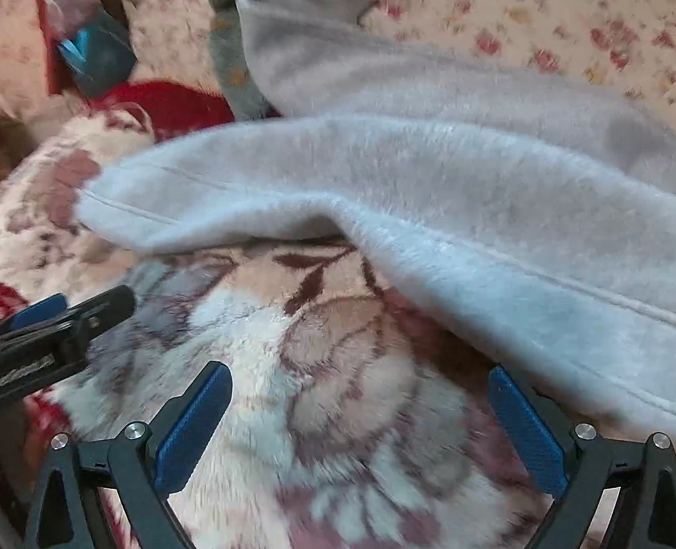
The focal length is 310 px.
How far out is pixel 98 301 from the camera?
0.13 m

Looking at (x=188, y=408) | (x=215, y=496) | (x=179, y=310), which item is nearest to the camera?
(x=188, y=408)

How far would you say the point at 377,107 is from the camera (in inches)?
9.10

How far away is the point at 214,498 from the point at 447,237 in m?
0.18

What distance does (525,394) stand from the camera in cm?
8.0

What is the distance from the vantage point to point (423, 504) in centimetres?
9.5

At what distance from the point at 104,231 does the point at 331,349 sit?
0.773 ft

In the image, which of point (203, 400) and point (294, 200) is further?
point (294, 200)

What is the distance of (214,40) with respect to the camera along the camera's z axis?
0.36 m

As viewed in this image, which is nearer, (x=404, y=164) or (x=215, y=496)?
(x=215, y=496)

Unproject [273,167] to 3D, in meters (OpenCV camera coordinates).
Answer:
(-0.053, -0.085, 0.238)

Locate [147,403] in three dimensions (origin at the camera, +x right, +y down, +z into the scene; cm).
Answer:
(-10.7, 7.1, 13.9)

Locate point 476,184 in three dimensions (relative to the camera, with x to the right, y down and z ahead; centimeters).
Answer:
(7.6, -5.0, 15.6)

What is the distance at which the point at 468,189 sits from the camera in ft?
0.52

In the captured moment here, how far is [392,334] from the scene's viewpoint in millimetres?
151

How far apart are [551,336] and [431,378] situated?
2.31 inches

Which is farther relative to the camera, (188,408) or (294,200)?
(294,200)

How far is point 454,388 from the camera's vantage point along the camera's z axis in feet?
0.41

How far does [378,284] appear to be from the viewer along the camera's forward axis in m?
0.17

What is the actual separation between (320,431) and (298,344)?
0.153 feet

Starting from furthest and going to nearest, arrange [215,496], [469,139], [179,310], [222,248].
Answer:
[222,248] → [179,310] → [469,139] → [215,496]

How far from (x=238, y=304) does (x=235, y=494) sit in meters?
0.11

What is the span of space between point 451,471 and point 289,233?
0.14 meters
